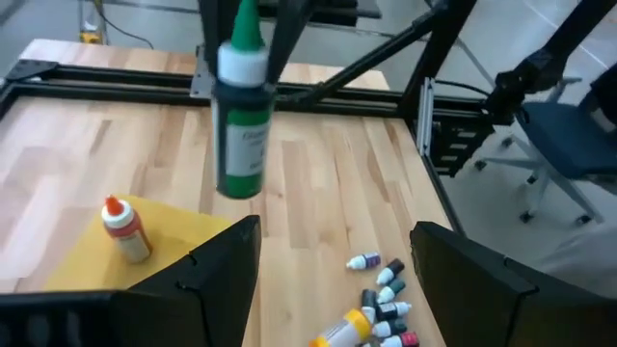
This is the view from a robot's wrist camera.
Prompt: With pixel x growing to the right, is the x of the red bottle at 120,217 minus the x of the green bottle at 243,97 negative or positive?
Response: negative

Prompt: As the camera sees it, are both 'the gripper isn't right of the green bottle at 243,97' and 'the green bottle at 243,97 isn't left of the gripper' true?
Response: no

Prompt: Within the frame, could more equal-width items be lined up side by side to the left of the red bottle at 120,217 than to its right?
Response: no

